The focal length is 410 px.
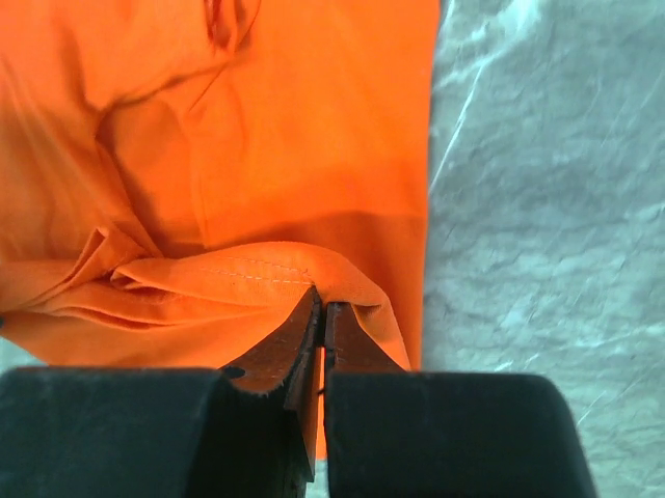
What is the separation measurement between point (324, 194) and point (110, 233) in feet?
0.34

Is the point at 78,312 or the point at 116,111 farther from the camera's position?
the point at 78,312

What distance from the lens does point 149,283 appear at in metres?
0.19

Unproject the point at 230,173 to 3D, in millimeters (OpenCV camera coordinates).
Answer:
(-49, -33, 183)

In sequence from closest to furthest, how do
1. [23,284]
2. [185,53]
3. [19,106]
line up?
[185,53] < [19,106] < [23,284]

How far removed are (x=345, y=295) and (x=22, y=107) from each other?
159 mm

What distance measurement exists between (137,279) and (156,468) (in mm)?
176

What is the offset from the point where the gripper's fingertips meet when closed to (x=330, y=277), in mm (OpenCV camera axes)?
(2, -7, 1)

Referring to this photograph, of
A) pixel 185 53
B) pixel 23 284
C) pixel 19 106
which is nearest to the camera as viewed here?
pixel 185 53

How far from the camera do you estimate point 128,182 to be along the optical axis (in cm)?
19.1

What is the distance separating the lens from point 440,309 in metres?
0.21

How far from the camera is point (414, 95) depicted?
163 millimetres

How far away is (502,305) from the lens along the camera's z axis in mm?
206

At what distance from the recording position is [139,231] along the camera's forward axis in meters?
0.20

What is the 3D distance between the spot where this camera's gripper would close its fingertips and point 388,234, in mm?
53

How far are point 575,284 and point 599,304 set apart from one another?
0.02 meters

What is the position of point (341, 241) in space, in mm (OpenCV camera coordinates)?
(0, -3, 191)

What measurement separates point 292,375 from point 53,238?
0.19 m

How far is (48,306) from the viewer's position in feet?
0.65

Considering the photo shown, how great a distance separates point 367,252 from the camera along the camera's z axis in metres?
0.19

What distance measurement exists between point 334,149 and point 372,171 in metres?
0.02

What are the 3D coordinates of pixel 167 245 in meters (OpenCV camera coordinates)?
(-0.086, -0.001, 0.203)

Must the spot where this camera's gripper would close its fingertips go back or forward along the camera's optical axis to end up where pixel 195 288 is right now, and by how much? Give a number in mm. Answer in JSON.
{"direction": "forward", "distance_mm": 33}

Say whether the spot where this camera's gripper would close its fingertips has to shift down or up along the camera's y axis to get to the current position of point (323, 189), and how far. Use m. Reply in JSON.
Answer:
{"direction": "up", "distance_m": 0.044}

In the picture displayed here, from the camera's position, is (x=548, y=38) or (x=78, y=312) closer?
(x=548, y=38)

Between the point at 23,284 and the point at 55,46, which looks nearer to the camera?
the point at 55,46

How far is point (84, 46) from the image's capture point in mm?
157
